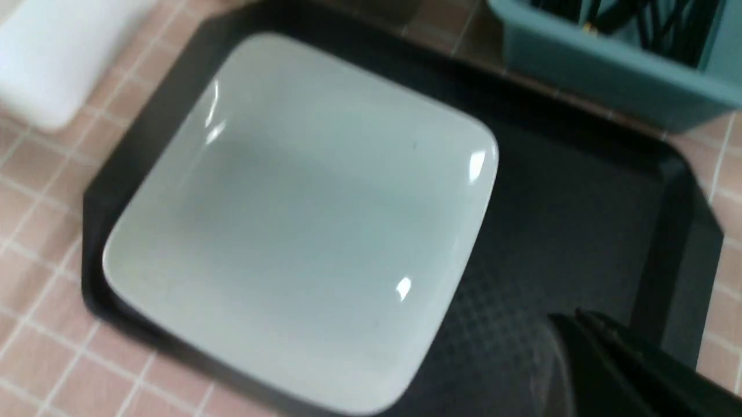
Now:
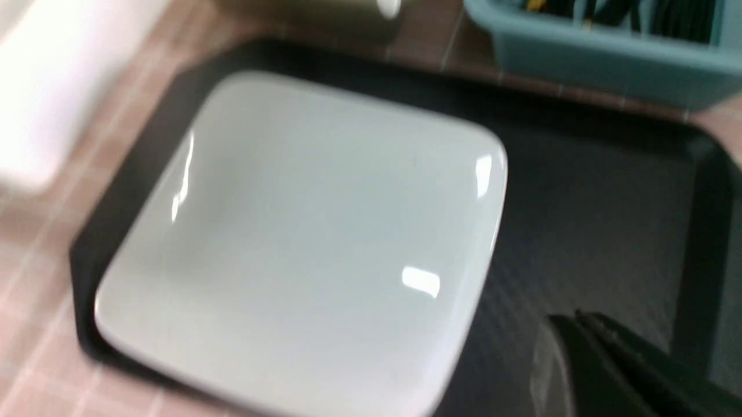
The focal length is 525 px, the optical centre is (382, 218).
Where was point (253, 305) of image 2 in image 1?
[250, 265]
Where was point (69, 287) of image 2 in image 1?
[79, 232]
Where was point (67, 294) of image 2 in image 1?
[77, 239]
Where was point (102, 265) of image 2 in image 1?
[113, 212]
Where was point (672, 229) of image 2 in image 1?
[635, 242]
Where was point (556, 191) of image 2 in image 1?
[537, 197]
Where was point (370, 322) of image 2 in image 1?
[356, 293]
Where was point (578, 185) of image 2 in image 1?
[557, 193]
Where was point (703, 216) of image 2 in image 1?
[664, 234]
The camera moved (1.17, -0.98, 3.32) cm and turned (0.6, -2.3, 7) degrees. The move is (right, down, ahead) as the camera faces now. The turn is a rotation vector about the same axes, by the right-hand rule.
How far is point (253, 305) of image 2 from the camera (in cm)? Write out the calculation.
Match in image 1: (250, 265)
Lens distortion: small
With the camera's turn undone = (250, 265) rotated by (-0.6, 2.3, -7) degrees = (279, 284)
Shift in x = 279 - 253 = 26 px
Pixels from centre = 279 - 382 = -103 px
Depth = (focal length · move right - pixels from centre · move ahead) / shift = (525 · 1.17 - (-103) · 3.32) / 26 = (614.25 - (-341.96)) / 26 = 956.21 / 26 = 36.8 cm
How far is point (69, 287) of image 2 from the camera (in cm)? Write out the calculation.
Match in image 1: (79, 232)
Lens distortion: small
With the camera's turn undone = (79, 232) rotated by (-0.6, 2.3, -7) degrees = (110, 272)
Shift in x = 110 - 69 = 41 px
Pixels from centre = 110 - 382 = -272 px
Depth = (focal length · move right - pixels from centre · move ahead) / shift = (525 · 1.17 - (-272) · 3.32) / 41 = (614.25 - (-903.04)) / 41 = 1517.29 / 41 = 37.0 cm
